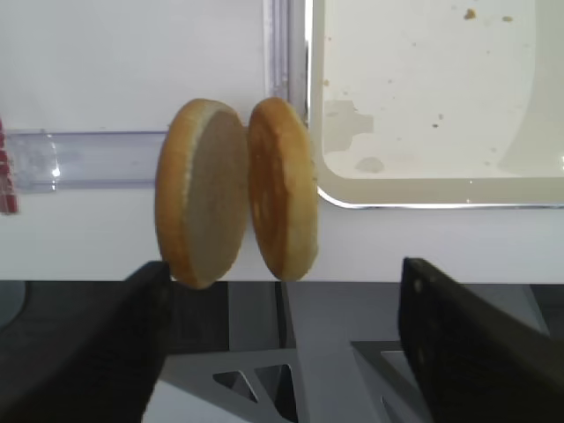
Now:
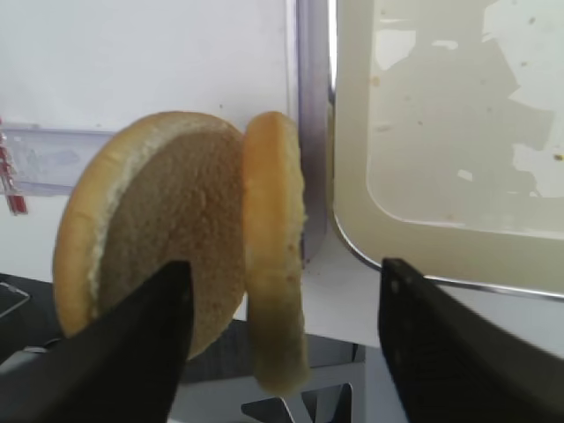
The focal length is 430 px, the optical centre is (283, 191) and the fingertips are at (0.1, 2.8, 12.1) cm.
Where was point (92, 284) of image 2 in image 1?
[184, 198]
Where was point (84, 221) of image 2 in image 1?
[179, 156]
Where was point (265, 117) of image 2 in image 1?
[272, 99]
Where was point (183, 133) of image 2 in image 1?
[219, 110]
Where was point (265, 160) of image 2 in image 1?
[286, 119]
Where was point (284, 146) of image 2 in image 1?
[292, 112]
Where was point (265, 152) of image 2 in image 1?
[284, 115]
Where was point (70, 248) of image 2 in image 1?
[171, 174]
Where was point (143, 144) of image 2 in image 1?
[203, 113]
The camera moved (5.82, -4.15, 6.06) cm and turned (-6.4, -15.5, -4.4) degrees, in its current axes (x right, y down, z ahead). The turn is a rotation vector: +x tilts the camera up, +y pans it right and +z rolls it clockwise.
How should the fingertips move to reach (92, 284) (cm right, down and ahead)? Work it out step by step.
In image 1: (184, 198)
Lens distortion: small
With the camera's turn undone = (184, 198) rotated by (6.4, 15.5, 4.4) degrees = (303, 147)
Parallax in x = 303 - 92 = 211 px
Pixels from centre = 303 - 283 = 20 px
Depth = (focal length * move right - pixels from centre * move ahead) / parallax = (430 * 5.82 - 20 * 6.06) / 211 = (2502.6 - 121.2) / 211 = 2381.4 / 211 = 11.3 cm
Right of the camera = (x - centre x) * depth / focal length = (92 - 283) * 11.3 / 430 = -5.0 cm
Down from the camera = (y - centre y) * depth / focal length = (284 - 191) * 11.3 / 430 = 2.4 cm
Offset = (right, down, depth) - fingertips = (-5.0, 2.4, 11.3) - (0.1, 2.8, 12.1) = (-5.1, -0.4, -0.8) cm
Would closing now pinch that exact spot? no
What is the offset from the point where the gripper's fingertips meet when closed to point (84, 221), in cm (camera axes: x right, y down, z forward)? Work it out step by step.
In image 1: (179, 156)
Lens distortion: small
With the camera's turn undone = (179, 156) rotated by (6.4, 15.5, 4.4) degrees = (301, 105)
Parallax in x = 301 - 84 = 217 px
Pixels from centre = 301 - 283 = 18 px
Depth = (focal length * move right - pixels from centre * move ahead) / parallax = (430 * 5.82 - 18 * 6.06) / 217 = (2502.6 - 109.08) / 217 = 2393.52 / 217 = 11.0 cm
Right of the camera = (x - centre x) * depth / focal length = (84 - 283) * 11.0 / 430 = -5.1 cm
Down from the camera = (y - centre y) * depth / focal length = (221 - 191) * 11.0 / 430 = 0.8 cm
Offset = (right, down, depth) - fingertips = (-5.1, 0.8, 11.0) - (0.1, 2.8, 12.1) = (-5.2, -2.0, -1.1) cm
Would closing now pinch that exact spot? no
